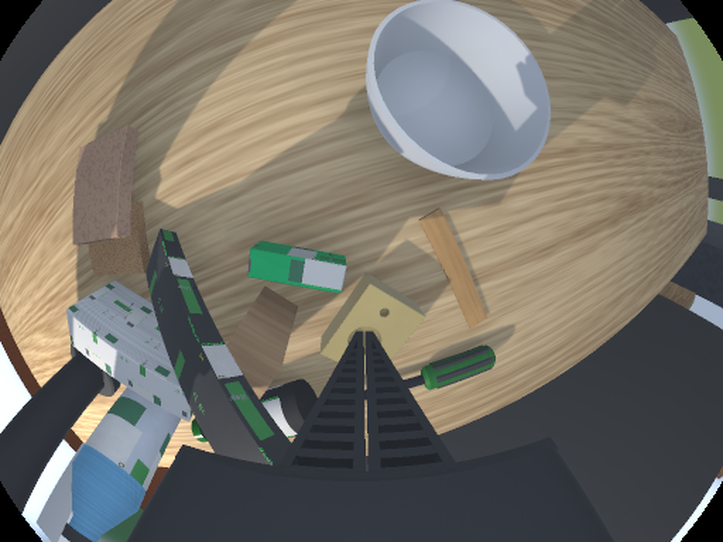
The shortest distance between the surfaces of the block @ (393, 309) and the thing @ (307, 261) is 1.3cm.
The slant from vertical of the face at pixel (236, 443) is 48 degrees.
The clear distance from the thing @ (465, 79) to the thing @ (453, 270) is 2.8cm.
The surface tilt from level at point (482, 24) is 86 degrees.
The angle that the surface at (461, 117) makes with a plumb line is 90 degrees.
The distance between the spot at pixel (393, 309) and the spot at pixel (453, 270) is 6.4cm.
